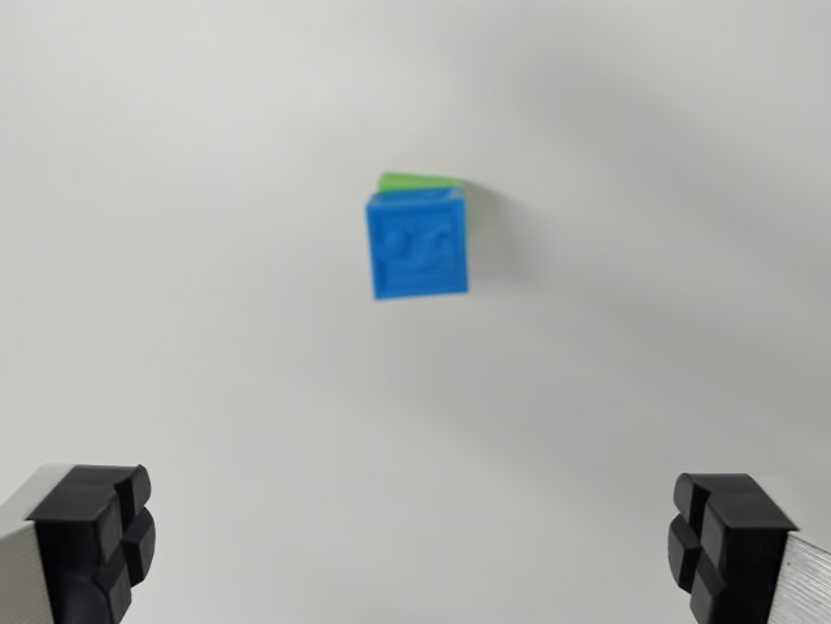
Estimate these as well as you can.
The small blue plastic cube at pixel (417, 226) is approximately 5.2 cm in width.
